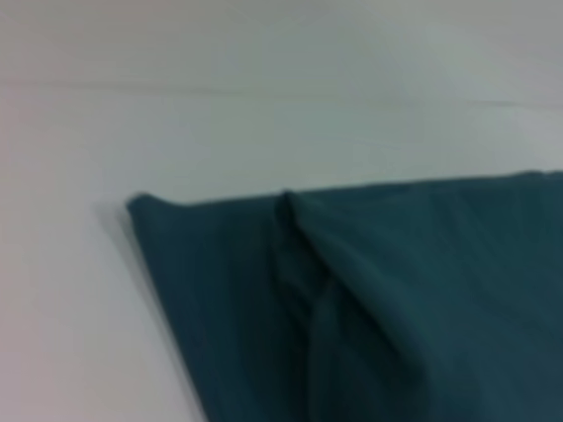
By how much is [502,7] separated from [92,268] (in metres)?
0.666

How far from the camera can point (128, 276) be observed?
0.264 meters

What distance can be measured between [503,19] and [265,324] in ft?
1.957

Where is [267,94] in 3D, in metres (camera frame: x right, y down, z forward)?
(-0.010, -0.080, 0.417)

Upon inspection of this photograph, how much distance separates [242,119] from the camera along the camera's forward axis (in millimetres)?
384

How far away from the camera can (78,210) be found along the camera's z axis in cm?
28.2

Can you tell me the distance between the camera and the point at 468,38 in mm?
633

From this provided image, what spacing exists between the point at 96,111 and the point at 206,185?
0.078m

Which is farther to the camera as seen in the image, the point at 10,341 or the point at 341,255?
the point at 341,255

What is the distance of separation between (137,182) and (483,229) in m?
0.213

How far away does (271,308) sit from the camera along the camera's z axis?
0.895 ft

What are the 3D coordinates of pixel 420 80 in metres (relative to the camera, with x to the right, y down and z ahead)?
(0.117, -0.111, 0.518)

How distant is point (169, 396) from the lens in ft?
0.752

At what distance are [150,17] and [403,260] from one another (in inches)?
10.35

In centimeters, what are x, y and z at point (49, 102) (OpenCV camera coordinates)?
(-12.7, -6.0, 33.2)

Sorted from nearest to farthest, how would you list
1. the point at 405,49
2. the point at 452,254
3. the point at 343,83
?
the point at 452,254 < the point at 343,83 < the point at 405,49

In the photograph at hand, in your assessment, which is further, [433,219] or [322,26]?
[322,26]

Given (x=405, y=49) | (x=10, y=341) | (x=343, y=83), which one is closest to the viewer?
(x=10, y=341)

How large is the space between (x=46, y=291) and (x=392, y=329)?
0.457 ft

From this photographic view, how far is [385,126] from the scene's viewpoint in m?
0.440

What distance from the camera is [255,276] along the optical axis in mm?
283

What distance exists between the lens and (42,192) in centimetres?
28.2

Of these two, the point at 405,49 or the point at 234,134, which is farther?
the point at 405,49
